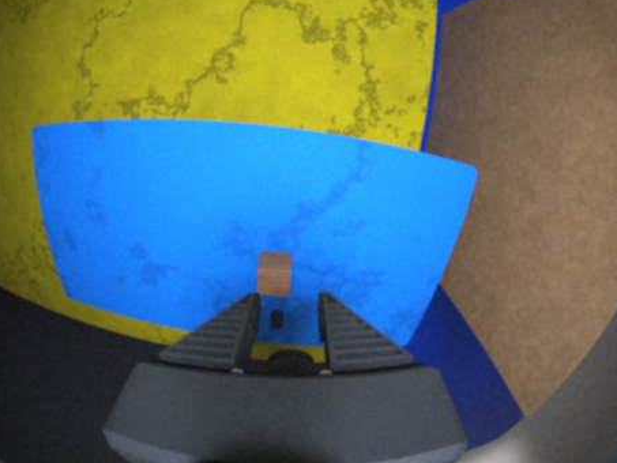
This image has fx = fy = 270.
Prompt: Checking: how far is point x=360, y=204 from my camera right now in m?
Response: 0.330

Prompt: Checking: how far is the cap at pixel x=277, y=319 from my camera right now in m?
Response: 0.376

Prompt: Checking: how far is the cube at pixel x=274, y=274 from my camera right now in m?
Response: 0.319

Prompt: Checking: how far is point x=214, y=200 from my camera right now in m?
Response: 0.317

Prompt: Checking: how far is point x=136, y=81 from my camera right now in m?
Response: 0.243

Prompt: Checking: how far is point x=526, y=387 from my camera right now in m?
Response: 0.352

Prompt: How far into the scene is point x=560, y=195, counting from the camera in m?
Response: 0.346

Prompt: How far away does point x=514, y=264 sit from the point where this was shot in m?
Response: 0.469

